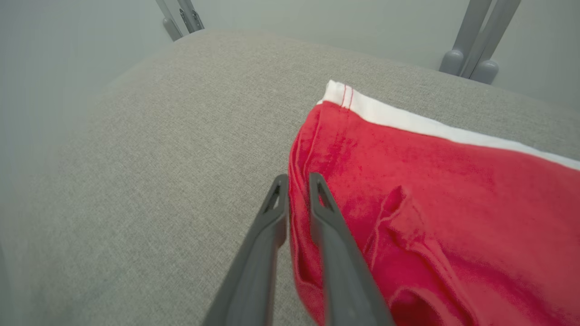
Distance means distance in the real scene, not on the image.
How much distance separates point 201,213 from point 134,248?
0.067 m

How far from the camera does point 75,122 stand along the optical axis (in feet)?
1.122

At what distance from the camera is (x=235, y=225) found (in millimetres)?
182

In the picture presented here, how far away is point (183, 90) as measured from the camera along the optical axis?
316 mm

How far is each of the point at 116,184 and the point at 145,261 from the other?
10.5cm

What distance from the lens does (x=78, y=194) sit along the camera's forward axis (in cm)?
24.7

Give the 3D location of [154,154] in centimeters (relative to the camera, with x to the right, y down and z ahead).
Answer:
(-15.2, -0.8, 25.0)

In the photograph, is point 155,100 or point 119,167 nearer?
point 119,167

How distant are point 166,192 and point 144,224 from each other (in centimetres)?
3.4

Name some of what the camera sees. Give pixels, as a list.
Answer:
- red garment (430, 181)

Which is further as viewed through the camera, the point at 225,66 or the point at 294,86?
the point at 225,66

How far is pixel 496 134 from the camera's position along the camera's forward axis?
0.622 ft

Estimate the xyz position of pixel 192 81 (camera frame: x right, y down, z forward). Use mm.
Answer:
(-143, -118, 327)

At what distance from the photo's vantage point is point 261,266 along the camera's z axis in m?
0.063

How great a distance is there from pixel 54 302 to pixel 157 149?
6.66 inches

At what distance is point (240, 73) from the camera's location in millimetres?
314

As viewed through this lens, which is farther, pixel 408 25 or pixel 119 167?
pixel 408 25

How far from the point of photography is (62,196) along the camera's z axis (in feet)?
0.831
